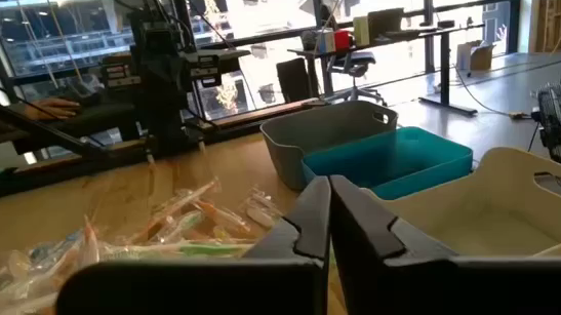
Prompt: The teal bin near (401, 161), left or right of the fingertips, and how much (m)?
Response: right by 0.136 m

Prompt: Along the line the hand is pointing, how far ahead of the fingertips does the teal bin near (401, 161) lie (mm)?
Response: approximately 351 mm

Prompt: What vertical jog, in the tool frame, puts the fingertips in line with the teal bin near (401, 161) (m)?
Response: down by 0.161 m

